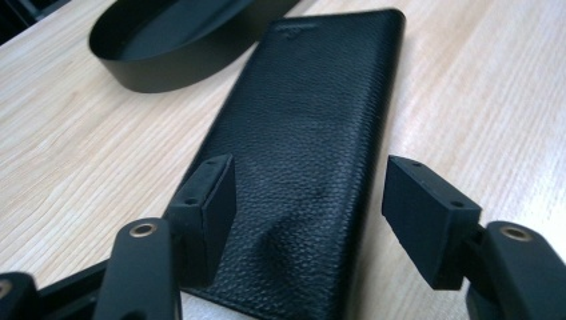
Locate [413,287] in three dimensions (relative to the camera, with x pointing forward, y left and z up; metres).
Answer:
(0.111, -0.050, -0.049)

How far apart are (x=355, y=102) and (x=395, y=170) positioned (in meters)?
0.07

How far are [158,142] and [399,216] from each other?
16.3 centimetres

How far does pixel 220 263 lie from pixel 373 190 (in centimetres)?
7.2

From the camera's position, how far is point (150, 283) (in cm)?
5.2

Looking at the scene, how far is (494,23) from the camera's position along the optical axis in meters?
0.18

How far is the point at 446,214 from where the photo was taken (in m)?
0.07

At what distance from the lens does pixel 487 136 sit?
0.14m

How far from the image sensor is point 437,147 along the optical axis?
14.2 cm

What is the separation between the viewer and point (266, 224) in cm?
12.4

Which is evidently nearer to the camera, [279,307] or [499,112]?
[279,307]

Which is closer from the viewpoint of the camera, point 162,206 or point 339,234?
point 339,234

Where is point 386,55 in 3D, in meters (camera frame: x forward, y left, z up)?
(0.163, -0.058, 0.059)

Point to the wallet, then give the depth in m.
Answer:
(307, 134), 0.145 m

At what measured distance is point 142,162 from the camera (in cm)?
18.8

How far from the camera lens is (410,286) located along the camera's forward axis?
11.2cm

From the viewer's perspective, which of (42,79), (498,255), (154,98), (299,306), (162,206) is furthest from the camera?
(42,79)

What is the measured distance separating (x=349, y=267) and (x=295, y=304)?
24 mm
